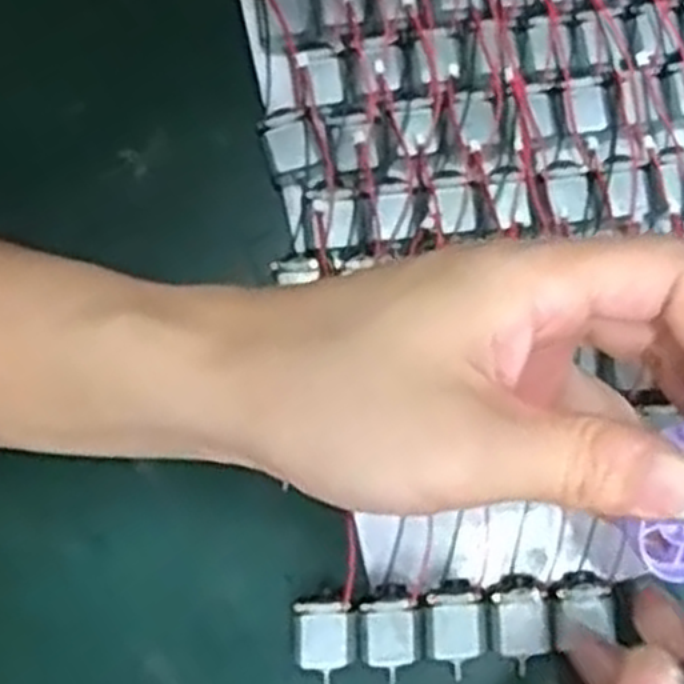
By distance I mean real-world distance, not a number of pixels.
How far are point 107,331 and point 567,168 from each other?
0.544 ft

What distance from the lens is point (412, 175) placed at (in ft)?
1.134

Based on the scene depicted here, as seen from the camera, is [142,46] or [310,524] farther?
[142,46]

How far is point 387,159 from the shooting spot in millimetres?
346

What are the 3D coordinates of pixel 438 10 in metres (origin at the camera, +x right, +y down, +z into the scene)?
(0.033, -0.115, 0.354)

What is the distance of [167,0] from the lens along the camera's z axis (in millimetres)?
381

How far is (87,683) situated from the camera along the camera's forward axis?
1.142ft

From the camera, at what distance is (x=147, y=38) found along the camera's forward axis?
1.247ft

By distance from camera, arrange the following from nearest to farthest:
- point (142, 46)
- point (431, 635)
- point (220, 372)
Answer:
point (220, 372) < point (431, 635) < point (142, 46)

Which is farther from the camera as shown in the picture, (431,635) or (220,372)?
(431,635)

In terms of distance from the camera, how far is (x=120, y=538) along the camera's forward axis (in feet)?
1.132

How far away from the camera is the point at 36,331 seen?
0.864 feet

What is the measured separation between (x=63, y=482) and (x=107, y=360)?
0.095m

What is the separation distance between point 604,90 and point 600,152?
0.023 metres

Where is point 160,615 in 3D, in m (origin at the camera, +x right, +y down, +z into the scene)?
(-0.055, 0.085, 0.346)

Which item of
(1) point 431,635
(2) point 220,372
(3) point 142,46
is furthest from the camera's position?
(3) point 142,46

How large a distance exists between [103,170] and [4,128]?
38 millimetres

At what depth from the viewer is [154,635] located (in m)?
0.346

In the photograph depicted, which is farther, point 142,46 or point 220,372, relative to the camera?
point 142,46

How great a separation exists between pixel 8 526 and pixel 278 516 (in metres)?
0.081

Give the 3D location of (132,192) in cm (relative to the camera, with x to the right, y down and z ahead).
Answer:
(-7.0, -5.2, 37.0)

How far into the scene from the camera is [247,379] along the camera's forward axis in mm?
246

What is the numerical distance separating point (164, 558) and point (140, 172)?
130mm
